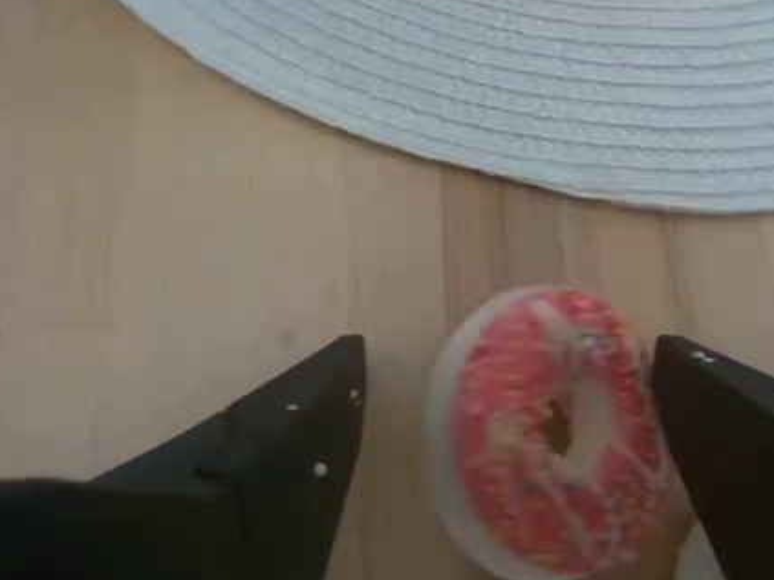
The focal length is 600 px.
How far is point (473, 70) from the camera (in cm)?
13.8
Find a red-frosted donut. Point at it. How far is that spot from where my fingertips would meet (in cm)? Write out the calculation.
Where the fingertips would meet: pixel (518, 362), depth ≈ 10.9 cm
Red-frosted donut: pixel (548, 513), depth ≈ 9.7 cm
Forward = object depth - fingertip depth = 9.7 - 10.9 = -1.2 cm
Right of the fingertips ≈ 0.4 cm
Down from the fingertips ≈ 2.3 cm
Total distance = √(forward² + right² + down²) = √((-1.2)² + 0.4² + 2.3²) = 2.6 cm
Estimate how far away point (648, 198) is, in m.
0.130
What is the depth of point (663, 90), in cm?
13.9
